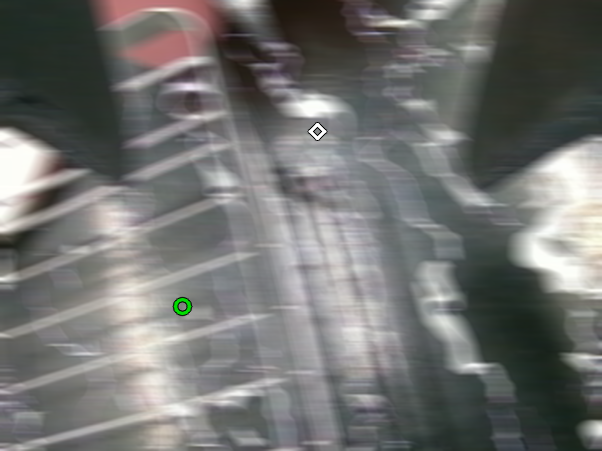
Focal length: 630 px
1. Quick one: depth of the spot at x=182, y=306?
About 0.328 metres.
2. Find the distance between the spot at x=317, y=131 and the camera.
About 0.326 metres.
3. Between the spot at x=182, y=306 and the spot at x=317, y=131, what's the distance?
About 0.115 metres.
